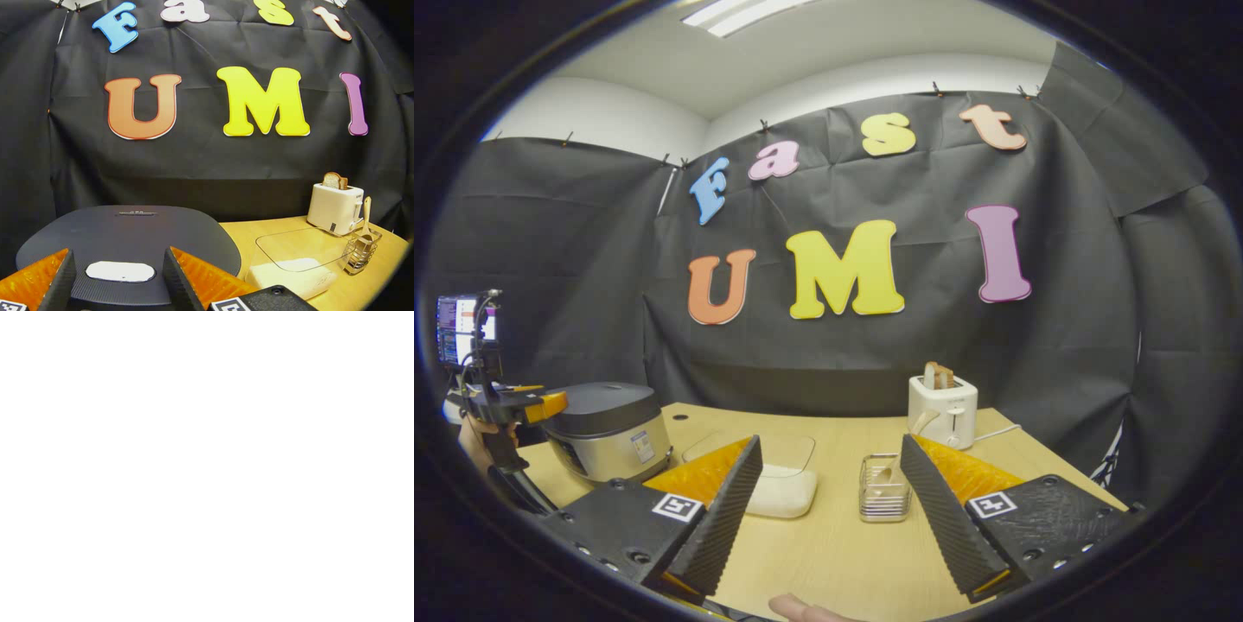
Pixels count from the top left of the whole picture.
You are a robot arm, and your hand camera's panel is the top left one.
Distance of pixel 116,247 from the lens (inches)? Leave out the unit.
5.8
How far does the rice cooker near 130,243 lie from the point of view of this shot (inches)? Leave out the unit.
6.3
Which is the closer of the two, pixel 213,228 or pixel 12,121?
pixel 213,228
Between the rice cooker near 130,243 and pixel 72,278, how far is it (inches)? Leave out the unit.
2.8
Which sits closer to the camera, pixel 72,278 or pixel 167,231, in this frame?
pixel 72,278
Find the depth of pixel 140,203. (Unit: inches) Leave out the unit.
28.0
